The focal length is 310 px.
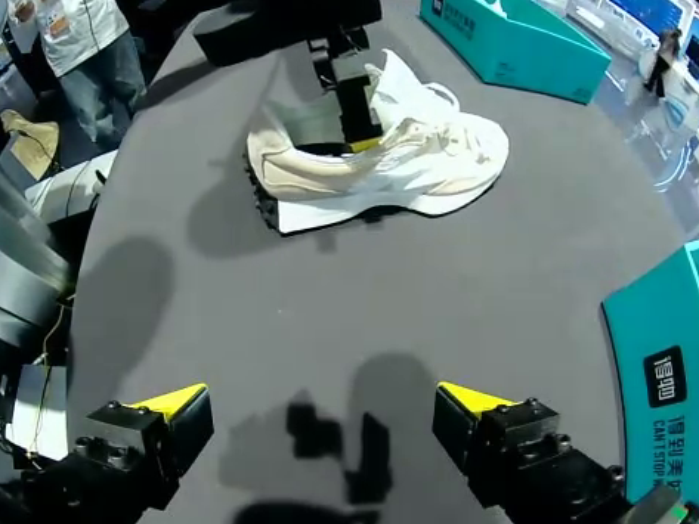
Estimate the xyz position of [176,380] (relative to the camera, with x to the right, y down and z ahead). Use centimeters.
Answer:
(-15.2, 10.4, 23.3)

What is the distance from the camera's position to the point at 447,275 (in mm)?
287

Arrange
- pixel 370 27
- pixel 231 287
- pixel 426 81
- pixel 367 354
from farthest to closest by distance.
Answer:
pixel 370 27, pixel 426 81, pixel 231 287, pixel 367 354

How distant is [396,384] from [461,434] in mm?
162

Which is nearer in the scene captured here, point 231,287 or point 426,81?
point 231,287

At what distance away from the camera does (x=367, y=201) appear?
299mm

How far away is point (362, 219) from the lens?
0.313 meters

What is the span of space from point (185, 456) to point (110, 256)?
12.50 inches

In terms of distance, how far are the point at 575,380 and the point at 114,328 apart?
1.558ft

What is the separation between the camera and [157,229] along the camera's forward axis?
30.3cm

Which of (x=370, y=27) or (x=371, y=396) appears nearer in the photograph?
(x=371, y=396)

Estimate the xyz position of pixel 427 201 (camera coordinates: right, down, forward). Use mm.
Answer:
(79, -61, 307)

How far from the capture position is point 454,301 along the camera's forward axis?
27.6 cm

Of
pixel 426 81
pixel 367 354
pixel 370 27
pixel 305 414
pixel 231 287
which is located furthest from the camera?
pixel 370 27

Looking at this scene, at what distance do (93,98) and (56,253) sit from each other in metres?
0.785

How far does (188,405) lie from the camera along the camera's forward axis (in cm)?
8.5

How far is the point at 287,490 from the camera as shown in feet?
0.646

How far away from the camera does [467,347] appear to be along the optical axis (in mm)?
257

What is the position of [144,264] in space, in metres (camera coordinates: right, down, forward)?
(-0.218, 0.001, 0.283)

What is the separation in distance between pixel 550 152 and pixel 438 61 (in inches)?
10.56

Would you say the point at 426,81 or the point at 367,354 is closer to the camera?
the point at 367,354

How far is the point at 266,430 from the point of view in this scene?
220 millimetres

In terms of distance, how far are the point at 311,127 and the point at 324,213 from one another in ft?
0.273
